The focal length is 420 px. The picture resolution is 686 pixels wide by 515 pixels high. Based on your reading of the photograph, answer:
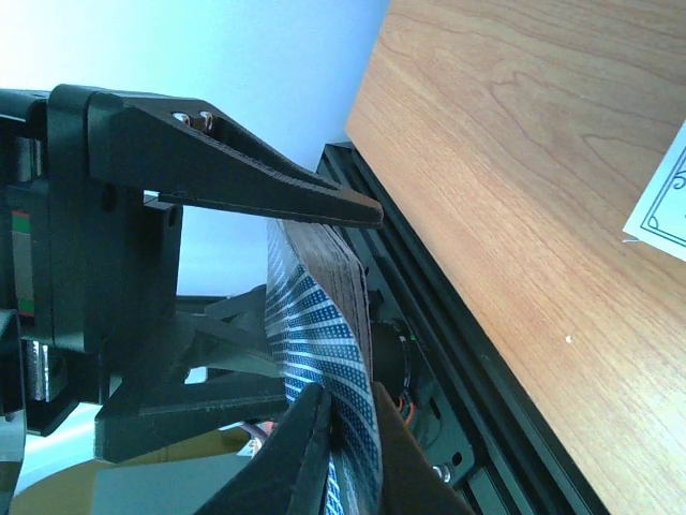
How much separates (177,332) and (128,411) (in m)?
0.04

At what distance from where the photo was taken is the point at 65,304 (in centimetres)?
11.0

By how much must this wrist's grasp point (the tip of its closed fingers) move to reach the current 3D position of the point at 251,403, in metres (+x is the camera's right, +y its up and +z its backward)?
(-0.031, -0.014, -0.040)

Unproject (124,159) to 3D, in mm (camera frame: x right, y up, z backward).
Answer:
(-51, 23, -96)

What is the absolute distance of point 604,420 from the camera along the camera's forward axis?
0.621ft

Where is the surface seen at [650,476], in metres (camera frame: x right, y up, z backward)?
(0.126, -0.091, -0.171)

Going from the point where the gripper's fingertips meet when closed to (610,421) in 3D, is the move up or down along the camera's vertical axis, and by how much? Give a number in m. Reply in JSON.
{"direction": "down", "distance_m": 0.040}

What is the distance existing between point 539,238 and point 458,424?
0.418 feet

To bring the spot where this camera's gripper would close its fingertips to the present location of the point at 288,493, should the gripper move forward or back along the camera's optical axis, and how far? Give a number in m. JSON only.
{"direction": "back", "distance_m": 0.045}

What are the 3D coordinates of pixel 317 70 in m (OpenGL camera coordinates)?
(-0.029, 0.208, -0.468)

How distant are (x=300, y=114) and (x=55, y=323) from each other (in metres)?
0.43

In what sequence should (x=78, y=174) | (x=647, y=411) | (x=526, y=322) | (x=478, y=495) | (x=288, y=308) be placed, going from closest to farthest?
(x=78, y=174)
(x=288, y=308)
(x=647, y=411)
(x=526, y=322)
(x=478, y=495)

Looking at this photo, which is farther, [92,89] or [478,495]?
[478,495]

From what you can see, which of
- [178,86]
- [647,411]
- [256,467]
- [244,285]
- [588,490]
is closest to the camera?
[256,467]

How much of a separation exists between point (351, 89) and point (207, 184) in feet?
1.40

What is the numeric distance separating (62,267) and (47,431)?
0.181ft

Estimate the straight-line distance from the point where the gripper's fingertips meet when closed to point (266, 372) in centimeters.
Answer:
6.9

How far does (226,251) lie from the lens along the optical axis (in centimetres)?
59.5

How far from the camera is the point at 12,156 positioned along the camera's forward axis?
0.328 feet

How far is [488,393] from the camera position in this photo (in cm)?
25.7

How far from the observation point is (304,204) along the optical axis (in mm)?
116

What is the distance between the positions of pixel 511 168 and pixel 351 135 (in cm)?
23.4

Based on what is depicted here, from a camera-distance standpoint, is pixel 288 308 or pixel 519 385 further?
pixel 519 385

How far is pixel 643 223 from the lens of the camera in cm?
16.2

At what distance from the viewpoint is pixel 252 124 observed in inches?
19.15

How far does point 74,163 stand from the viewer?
97mm

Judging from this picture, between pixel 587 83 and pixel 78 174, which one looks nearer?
pixel 78 174
